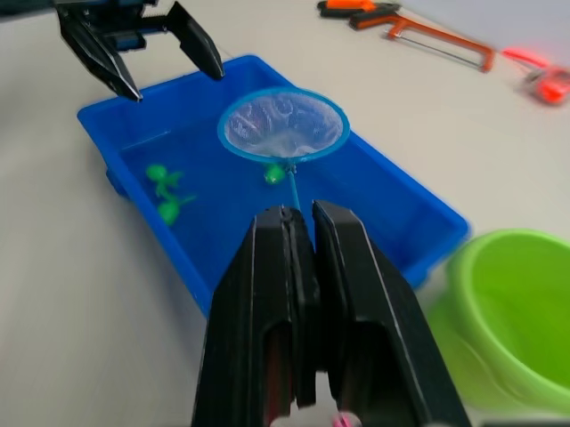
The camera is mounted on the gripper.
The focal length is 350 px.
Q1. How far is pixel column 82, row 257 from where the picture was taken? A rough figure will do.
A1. 310 millimeters

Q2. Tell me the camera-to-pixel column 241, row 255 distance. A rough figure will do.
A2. 69 millimeters

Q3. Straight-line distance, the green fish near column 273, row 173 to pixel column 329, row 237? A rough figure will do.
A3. 268 millimeters

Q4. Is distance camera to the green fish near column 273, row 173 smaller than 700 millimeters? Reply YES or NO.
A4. YES

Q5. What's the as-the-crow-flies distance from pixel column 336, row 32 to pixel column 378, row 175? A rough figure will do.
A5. 445 millimeters

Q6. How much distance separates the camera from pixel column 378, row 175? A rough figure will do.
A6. 296 millimeters

